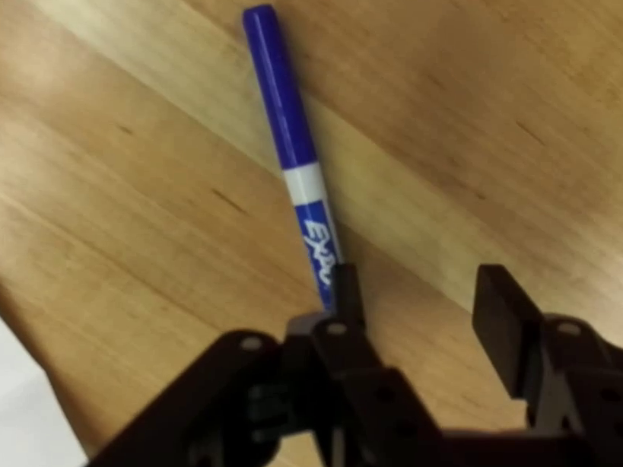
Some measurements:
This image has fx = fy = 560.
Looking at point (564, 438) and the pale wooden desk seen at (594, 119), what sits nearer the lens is point (564, 438).
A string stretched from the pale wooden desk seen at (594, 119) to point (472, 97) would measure 4.1 centimetres.
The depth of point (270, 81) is 16.1 centimetres.
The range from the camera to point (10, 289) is 17.4 centimetres.
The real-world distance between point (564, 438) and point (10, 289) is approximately 15.9 centimetres.
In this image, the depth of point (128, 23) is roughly 16.7 centimetres.
